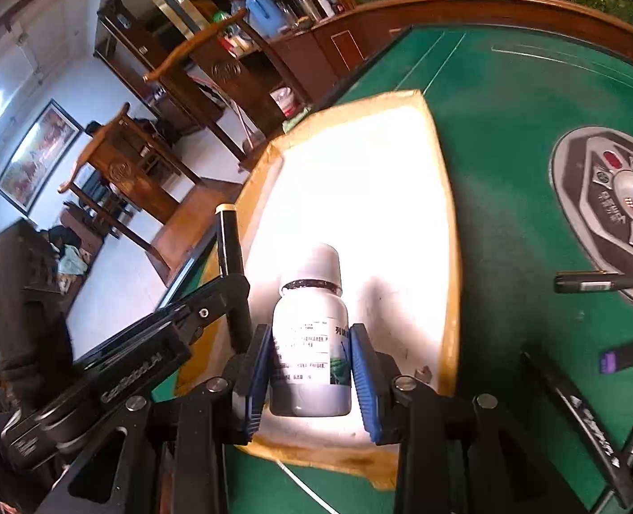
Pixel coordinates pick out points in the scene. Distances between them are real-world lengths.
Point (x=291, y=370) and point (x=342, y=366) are 2 cm apart.
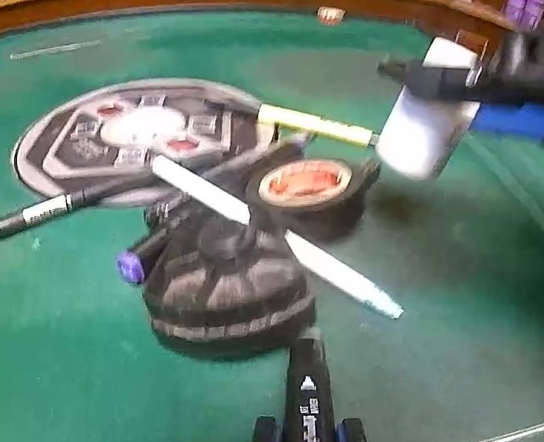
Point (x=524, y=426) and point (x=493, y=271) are 10 cm apart.
